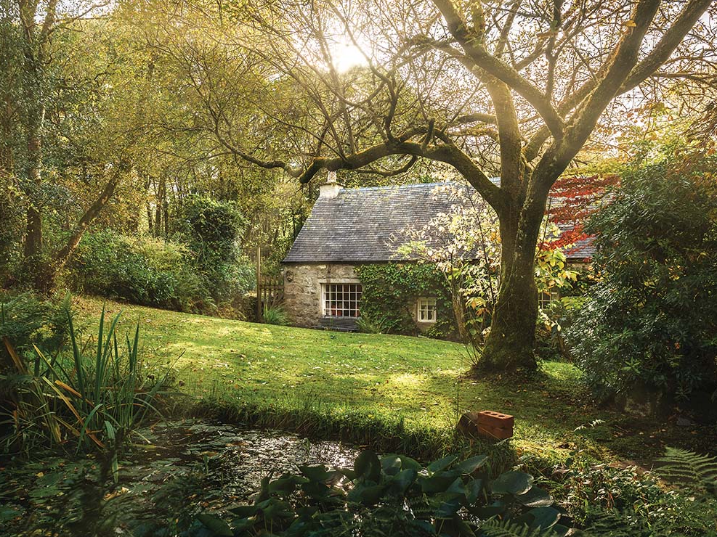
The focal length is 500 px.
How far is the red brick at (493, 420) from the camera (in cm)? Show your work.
Edges: (477, 416), (514, 422)
Physical size: about 28.9 cm
Size in the image = sqrt((514 - 477)^2 + (422 - 416)^2) = 37 px
Distance from the camera = focal length * physical size / size in the image = 500 * 28.9 / 37 = 390.5 cm
